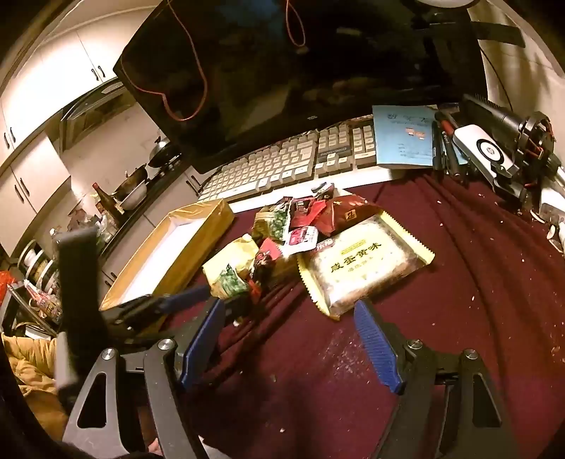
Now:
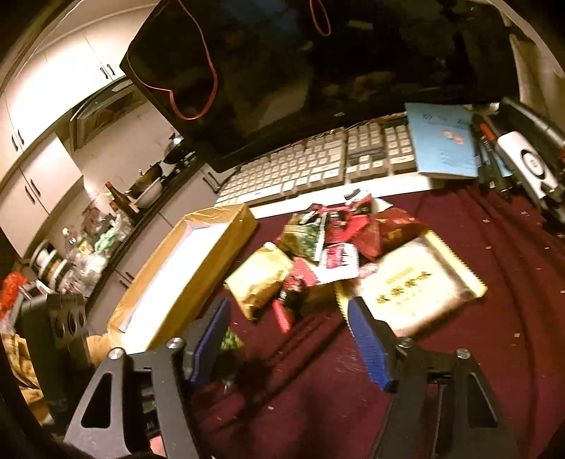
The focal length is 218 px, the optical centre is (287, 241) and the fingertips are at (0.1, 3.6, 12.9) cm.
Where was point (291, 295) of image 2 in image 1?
[259, 269]
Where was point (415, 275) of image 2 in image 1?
[367, 246]
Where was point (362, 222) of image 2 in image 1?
[322, 206]
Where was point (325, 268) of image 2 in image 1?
[289, 245]
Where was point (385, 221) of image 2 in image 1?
[341, 203]
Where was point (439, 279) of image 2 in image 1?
[389, 248]
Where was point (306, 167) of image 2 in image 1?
[279, 166]
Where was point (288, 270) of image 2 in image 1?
[258, 251]
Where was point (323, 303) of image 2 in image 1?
[289, 277]
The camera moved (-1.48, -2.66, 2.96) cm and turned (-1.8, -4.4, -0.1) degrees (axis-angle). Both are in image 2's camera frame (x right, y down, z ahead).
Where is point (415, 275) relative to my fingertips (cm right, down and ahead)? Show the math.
In image 1: (367, 246)
Lens distortion: too large to triangulate
Estimated depth ≈ 14.4 cm
Right of the camera ≈ 9.7 cm
Down from the camera ≈ 2.5 cm
Offset = (right, down, depth) - fingertips = (9.7, 2.5, 14.4) - (0.1, 3.6, 12.9) = (9.6, -1.1, 1.5) cm
Would closing now pinch that exact spot? no
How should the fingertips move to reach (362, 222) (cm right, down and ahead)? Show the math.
In image 1: (322, 206)
Lens distortion: small
With the camera's turn undone = (322, 206) rotated by (1.8, 4.4, 0.1) degrees = (340, 198)
Parallax in y = 198 - 222 = -24 px
Pixels from centre = 198 - 241 = -43 px
Depth = (focal length · move down - pixels from centre · move ahead) / parallax = (218 · (-2.66) - (-43) · 2.96) / (-24) = (-579.88 - (-127.28)) / (-24) = -452.6 / (-24) = 18.9 cm
Right of the camera ≈ 6.8 cm
Down from the camera ≈ -1.8 cm
Offset = (right, down, depth) - fingertips = (6.8, -1.8, 18.9) - (0.1, 3.6, 12.9) = (6.7, -5.4, 6.0) cm
Would closing now pinch that exact spot? no
